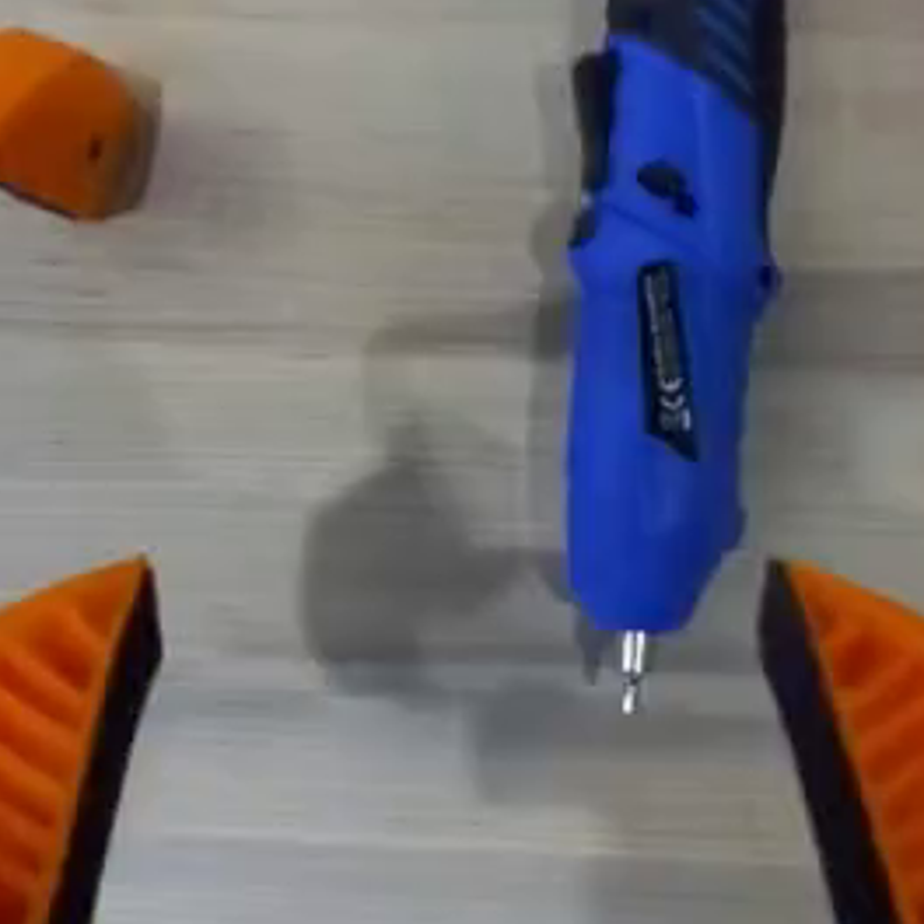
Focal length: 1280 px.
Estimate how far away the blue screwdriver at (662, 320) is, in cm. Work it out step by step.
Physical size ~ 4.7 cm
Opposite edges: (574, 319), (756, 323)
Size in the image = sqrt((756 - 574)**2 + (323 - 319)**2) = 182 px
Distance from the camera = focal length * physical size / size in the image = 1280 * 4.7 / 182 = 33.1 cm
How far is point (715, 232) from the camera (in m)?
0.322
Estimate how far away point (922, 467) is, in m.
0.368
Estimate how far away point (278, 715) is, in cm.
38.0
